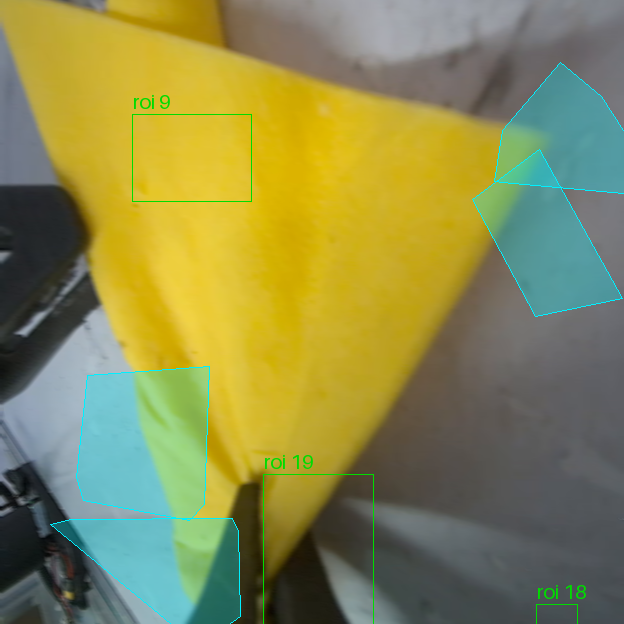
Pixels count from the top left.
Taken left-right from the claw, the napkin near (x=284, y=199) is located 0.005 m to the right.
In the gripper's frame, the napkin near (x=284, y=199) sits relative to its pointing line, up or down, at 0.073 m up.
